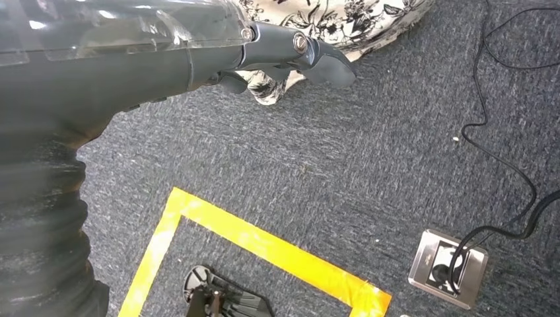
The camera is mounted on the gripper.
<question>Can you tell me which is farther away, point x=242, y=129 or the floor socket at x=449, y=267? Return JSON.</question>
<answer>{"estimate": "point x=242, y=129"}</answer>
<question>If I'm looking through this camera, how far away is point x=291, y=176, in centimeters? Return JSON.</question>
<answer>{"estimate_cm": 66.7}</answer>
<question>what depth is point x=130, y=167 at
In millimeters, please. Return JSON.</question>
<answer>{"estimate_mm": 816}</answer>
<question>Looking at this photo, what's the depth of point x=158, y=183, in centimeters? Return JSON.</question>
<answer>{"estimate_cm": 77.4}</answer>
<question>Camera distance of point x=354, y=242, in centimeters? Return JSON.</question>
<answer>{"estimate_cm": 60.0}</answer>
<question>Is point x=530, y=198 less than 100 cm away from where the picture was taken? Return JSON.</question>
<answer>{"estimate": true}</answer>
